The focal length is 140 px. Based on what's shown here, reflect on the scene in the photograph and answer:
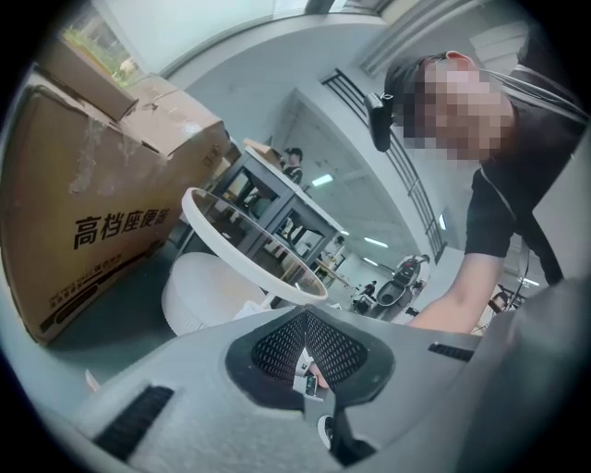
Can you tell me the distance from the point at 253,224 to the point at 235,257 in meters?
0.604

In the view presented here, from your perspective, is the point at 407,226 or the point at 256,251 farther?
the point at 407,226

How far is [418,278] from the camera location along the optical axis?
1.621 meters

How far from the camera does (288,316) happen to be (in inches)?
3.62

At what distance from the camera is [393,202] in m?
2.552

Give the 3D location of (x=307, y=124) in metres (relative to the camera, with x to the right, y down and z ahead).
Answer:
(0.157, -2.491, 2.575)

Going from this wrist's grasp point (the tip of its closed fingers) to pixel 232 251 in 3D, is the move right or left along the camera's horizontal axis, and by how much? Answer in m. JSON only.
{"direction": "left", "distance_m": 0.120}

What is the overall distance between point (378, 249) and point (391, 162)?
3.657 meters

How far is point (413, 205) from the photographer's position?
9.717ft

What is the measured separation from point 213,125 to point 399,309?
8.713ft

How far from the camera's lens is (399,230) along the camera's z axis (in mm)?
3400

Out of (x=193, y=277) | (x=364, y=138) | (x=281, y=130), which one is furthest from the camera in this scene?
(x=281, y=130)

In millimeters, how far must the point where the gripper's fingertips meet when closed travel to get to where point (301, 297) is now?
174

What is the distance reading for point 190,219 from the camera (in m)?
0.226

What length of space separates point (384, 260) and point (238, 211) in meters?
6.081

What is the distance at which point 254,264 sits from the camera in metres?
0.226

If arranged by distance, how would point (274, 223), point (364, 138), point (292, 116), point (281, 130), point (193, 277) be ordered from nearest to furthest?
point (193, 277) → point (274, 223) → point (364, 138) → point (292, 116) → point (281, 130)

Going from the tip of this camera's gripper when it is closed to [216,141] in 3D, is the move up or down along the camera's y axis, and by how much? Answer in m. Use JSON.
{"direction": "up", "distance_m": 0.419}

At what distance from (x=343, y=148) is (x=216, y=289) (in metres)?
3.160

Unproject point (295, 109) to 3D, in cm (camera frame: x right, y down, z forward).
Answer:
(-10.2, -267.9, 231.3)

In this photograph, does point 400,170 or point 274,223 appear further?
point 400,170

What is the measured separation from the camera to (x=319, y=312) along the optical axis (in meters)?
0.096

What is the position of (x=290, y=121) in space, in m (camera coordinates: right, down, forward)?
(-0.226, -2.770, 2.765)

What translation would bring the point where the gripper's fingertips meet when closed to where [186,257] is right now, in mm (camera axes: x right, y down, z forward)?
(-455, 26, 347)

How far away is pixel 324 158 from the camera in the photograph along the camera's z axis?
3.280 m

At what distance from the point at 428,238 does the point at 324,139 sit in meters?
4.057

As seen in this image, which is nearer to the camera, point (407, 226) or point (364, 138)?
point (364, 138)
